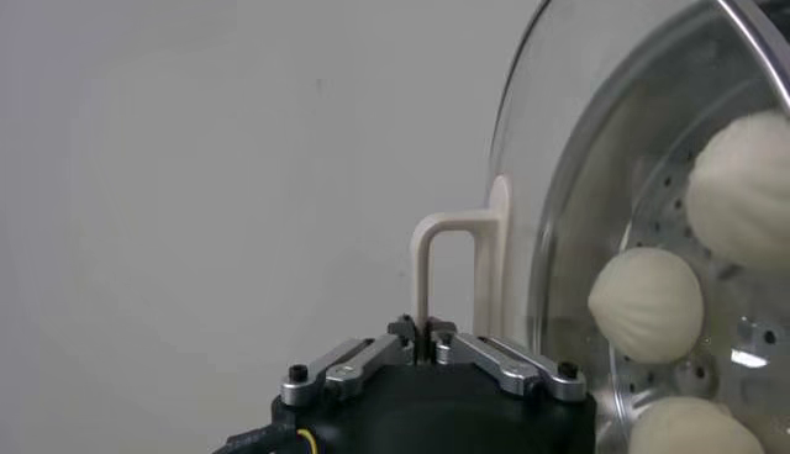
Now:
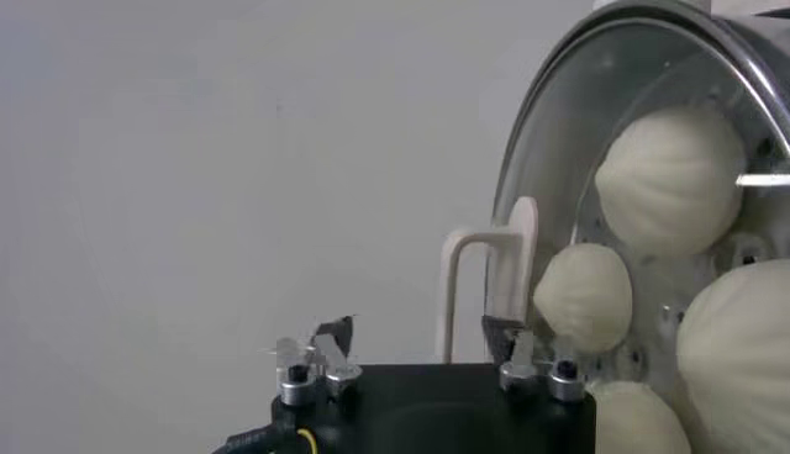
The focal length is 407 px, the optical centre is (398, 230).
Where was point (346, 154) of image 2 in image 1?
[385, 138]
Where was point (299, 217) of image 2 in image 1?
[331, 199]
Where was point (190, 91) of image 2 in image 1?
[229, 59]
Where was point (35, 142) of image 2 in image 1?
[66, 100]
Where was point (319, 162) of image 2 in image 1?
[356, 143]
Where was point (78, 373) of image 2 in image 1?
[93, 339]
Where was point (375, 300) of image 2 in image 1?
[402, 290]
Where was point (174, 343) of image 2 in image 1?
[193, 317]
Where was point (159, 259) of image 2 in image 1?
[184, 231]
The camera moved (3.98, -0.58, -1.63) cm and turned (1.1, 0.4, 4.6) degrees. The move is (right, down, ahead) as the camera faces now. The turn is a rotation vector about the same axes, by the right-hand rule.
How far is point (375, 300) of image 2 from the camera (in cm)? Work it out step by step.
In image 1: (402, 290)
Lens distortion: small
Without the rotation = (402, 290) rotated by (-1.1, -0.4, -4.6) degrees = (404, 298)
Parallax in x = 404 - 375 = 29 px
Pixels from centre = 404 - 398 = 6 px
Depth = (focal length * move right - pixels from centre * move ahead) / parallax = (407 * 3.98 - 6 * (-1.63)) / 29 = (1619.86 - (-9.78)) / 29 = 1629.64 / 29 = 56.2 cm
